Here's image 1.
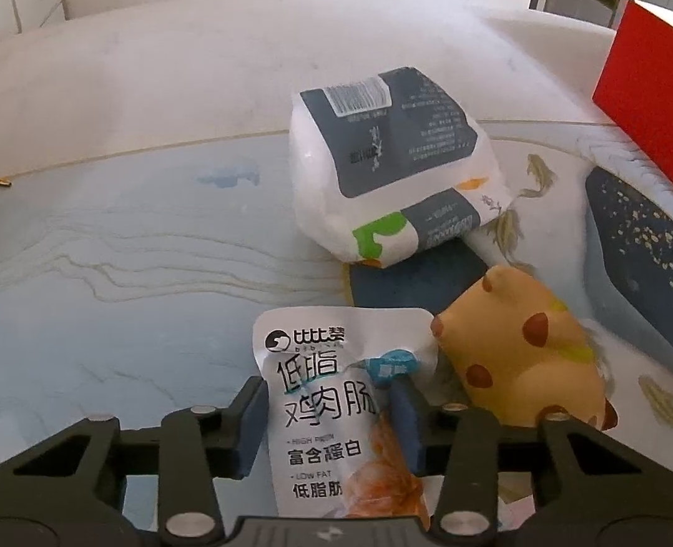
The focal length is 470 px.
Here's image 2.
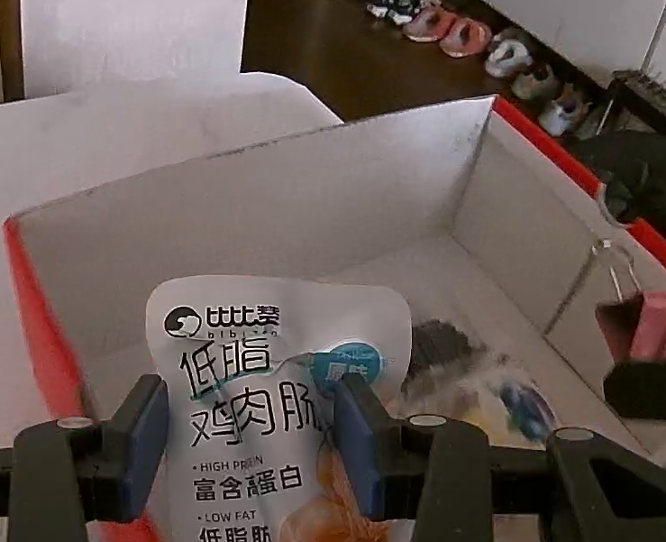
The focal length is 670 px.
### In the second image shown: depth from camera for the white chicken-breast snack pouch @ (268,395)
14.7 cm

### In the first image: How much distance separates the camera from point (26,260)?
20.6 cm

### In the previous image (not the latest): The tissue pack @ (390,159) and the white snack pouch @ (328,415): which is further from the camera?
the tissue pack

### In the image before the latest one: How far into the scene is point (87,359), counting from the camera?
17.6 cm

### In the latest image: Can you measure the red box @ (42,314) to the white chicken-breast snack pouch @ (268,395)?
11.3 cm

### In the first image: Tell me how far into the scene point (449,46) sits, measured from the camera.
39.6 cm

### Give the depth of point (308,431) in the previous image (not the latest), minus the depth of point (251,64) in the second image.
-187.2 cm

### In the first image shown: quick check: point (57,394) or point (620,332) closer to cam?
point (57,394)

